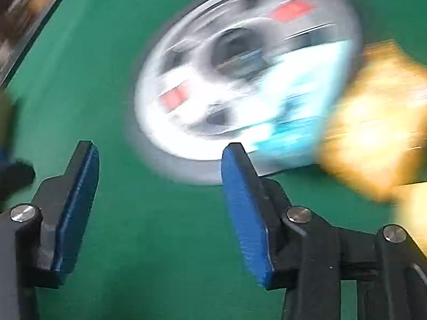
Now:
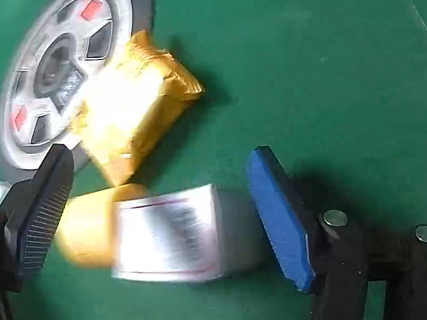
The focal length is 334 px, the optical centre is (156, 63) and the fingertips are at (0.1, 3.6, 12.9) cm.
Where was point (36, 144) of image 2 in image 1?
[203, 132]
